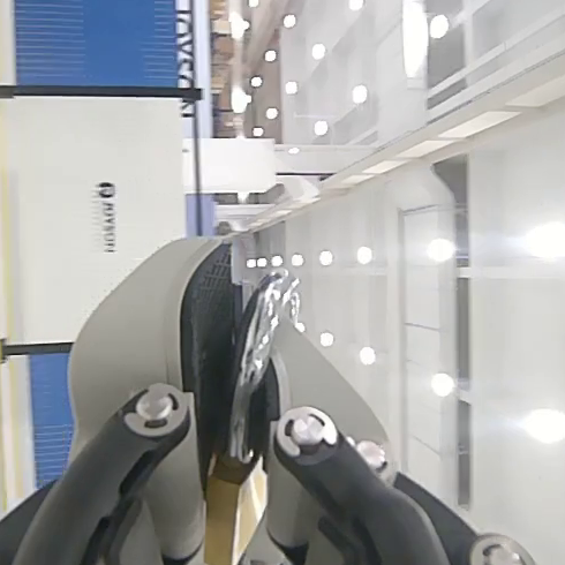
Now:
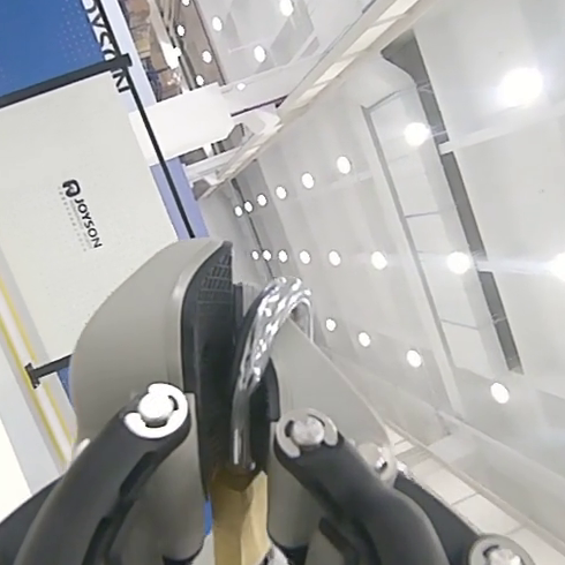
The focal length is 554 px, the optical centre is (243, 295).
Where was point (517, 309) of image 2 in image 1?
[483, 448]
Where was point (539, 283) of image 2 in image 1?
[511, 430]
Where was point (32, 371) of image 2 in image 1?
[5, 347]
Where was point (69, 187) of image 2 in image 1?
[105, 188]
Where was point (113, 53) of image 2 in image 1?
[188, 82]
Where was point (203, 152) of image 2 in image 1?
[237, 198]
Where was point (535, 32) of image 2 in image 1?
out of view
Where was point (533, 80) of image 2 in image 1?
out of view
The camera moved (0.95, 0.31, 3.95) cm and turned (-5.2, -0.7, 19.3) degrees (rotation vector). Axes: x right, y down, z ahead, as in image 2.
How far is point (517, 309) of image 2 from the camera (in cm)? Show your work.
Same point in image 1: (483, 448)
Lens distortion: small
With the camera's turn undone = (483, 448) rotated by (5.2, 0.7, -19.3) degrees = (516, 309)
Disparity in x = 516 - 517 = -1 px, too small to triangulate
Depth by eye ≈ 783.1 cm
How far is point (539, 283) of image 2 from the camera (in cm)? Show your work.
Same point in image 1: (511, 430)
Lens distortion: small
With the camera's turn undone = (511, 430) rotated by (5.2, 0.7, -19.3) degrees = (538, 283)
Disparity in x = 538 - 539 = -1 px, too small to triangulate
Depth by eye ≈ 733.7 cm
